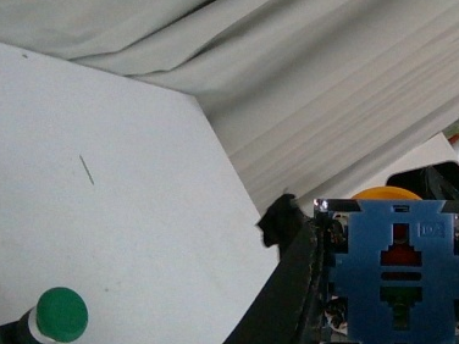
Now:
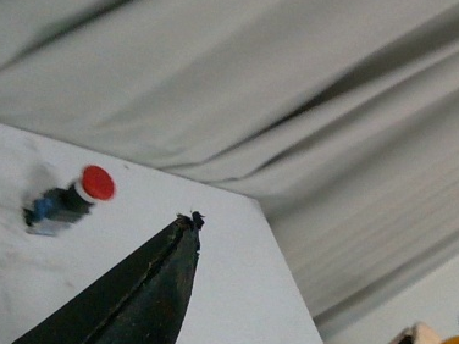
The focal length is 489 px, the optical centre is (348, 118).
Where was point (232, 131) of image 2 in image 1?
[149, 12]
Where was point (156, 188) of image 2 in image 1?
[67, 80]
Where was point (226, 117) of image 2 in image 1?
out of view
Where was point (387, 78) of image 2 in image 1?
out of view
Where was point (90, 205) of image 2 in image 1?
out of view
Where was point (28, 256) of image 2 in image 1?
out of view
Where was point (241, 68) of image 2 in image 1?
out of view
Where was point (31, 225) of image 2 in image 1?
out of view
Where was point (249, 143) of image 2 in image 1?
[172, 28]
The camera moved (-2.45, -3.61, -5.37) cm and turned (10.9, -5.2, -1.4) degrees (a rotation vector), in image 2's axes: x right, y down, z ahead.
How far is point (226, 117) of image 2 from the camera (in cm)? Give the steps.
Match in image 1: out of view, so can't triangulate
Depth ≈ 64.2 cm
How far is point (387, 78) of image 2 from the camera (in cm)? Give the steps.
Match in image 1: out of view, so can't triangulate
Depth ≈ 71.7 cm
